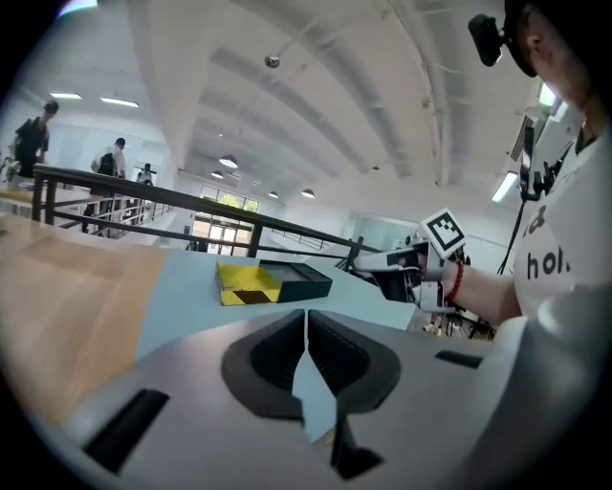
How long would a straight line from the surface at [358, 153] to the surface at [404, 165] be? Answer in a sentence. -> From the surface at [358, 153] to the surface at [404, 165] it is 1.40 m.
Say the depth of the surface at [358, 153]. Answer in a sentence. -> The camera sees the surface at [358, 153] at a depth of 3.86 m.
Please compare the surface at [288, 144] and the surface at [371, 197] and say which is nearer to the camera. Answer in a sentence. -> The nearer to the camera, of the surface at [288, 144] and the surface at [371, 197], is the surface at [288, 144].
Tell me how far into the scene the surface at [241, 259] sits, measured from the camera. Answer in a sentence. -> The surface at [241, 259] is at a depth of 0.78 m.
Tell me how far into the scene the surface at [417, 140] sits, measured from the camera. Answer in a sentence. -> Measured from the camera, the surface at [417, 140] is 2.36 m away.
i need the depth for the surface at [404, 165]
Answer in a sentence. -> Looking through the camera, the surface at [404, 165] is about 3.42 m away.
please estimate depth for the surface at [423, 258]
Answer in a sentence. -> From the lens, the surface at [423, 258] is about 0.21 m away.
